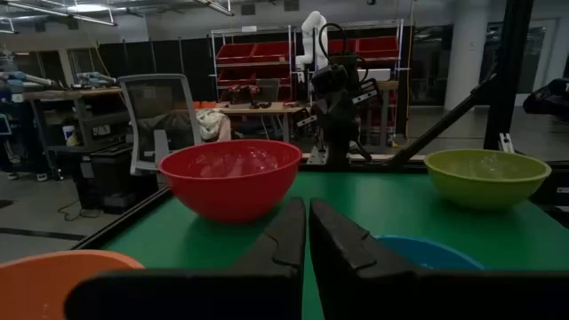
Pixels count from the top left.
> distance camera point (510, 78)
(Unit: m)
0.61 meters
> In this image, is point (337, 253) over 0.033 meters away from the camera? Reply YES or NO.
YES
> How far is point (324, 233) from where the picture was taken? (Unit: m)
0.08 meters
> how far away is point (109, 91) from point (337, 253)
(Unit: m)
3.78 meters
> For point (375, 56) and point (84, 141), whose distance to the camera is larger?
point (375, 56)
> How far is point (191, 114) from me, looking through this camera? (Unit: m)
1.92 meters
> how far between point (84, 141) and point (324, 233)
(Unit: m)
3.71 meters
